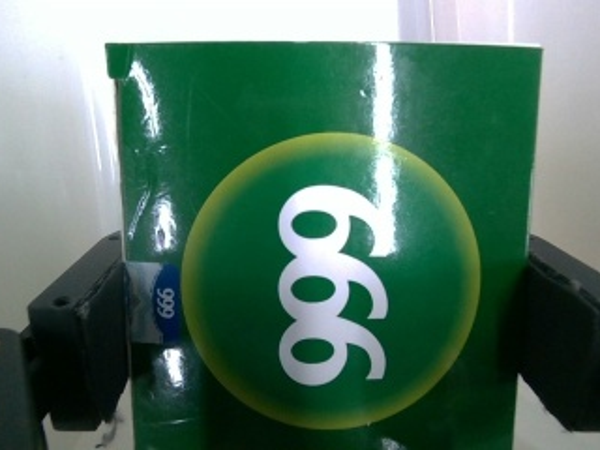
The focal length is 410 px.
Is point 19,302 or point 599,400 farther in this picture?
point 19,302

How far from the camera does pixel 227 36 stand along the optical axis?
0.580ft

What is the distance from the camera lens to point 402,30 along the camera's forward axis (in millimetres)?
194

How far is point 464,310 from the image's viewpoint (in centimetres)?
7.5

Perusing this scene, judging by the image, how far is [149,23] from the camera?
169 millimetres

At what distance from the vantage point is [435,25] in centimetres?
19.8

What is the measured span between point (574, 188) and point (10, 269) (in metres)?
0.265

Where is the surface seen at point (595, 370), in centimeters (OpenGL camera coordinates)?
(4.7, -2.3, -6.6)

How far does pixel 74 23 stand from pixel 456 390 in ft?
0.614

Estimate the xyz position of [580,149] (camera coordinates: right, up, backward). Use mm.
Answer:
(139, 38, -207)

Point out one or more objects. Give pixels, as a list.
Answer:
- green box (327, 244)

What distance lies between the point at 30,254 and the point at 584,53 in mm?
274

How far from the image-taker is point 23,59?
0.160 m

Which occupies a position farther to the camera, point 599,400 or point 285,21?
point 285,21

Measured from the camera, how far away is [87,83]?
16.5cm

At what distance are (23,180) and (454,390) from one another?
0.574 feet

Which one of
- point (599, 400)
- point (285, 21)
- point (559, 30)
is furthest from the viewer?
point (559, 30)

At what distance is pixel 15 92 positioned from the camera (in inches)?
6.31
